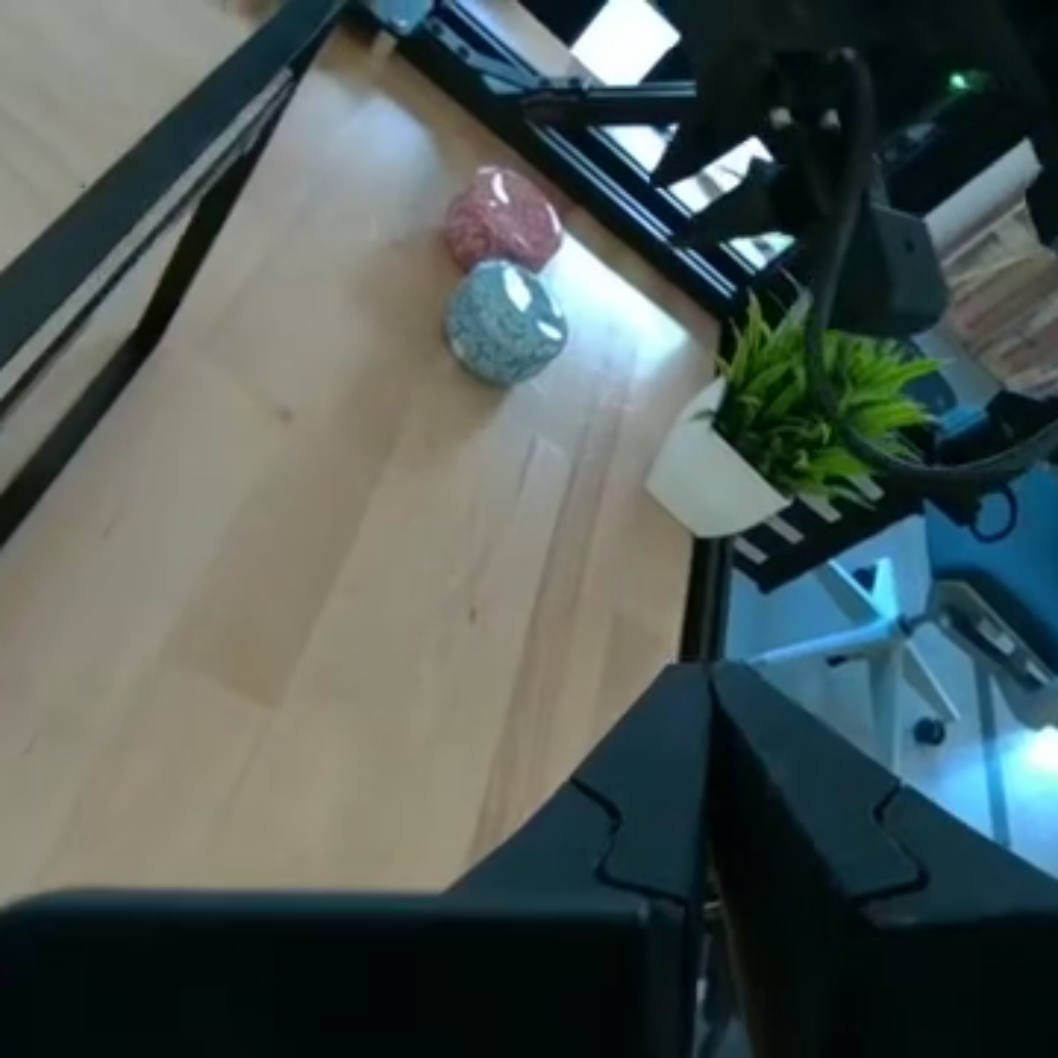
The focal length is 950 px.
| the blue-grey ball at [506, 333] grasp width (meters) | 0.061 |
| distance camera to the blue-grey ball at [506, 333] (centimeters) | 48.8 |
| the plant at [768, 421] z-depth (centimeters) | 49.8 |
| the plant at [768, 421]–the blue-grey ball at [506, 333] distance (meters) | 0.143 |
